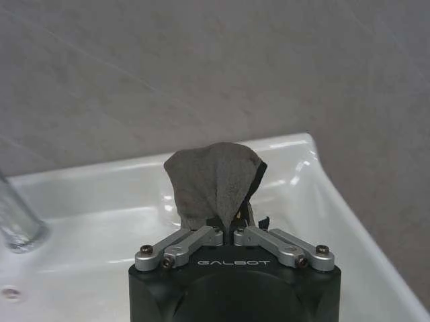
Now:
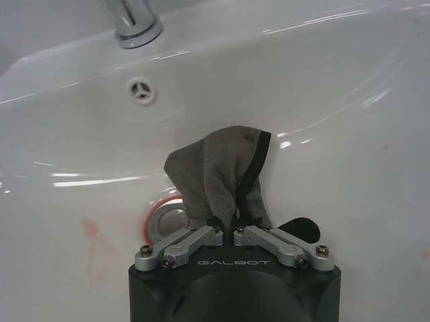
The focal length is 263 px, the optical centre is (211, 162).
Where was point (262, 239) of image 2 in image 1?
on the gripper
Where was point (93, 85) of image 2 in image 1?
out of view
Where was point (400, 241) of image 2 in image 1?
out of view
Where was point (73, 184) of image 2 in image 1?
out of view
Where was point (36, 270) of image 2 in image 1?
out of view
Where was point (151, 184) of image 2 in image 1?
out of view
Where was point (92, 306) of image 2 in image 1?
out of view
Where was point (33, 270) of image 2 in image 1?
out of view
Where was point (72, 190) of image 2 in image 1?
out of view
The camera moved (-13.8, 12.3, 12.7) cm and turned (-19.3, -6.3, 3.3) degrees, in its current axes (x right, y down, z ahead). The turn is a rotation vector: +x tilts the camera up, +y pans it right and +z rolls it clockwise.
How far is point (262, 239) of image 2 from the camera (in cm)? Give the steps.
Match in image 1: it moves with the camera, so can't triangulate
Depth ≈ 13.8 cm
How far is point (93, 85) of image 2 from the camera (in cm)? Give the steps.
Match in image 1: out of view, so can't triangulate
Depth ≈ 24.9 cm
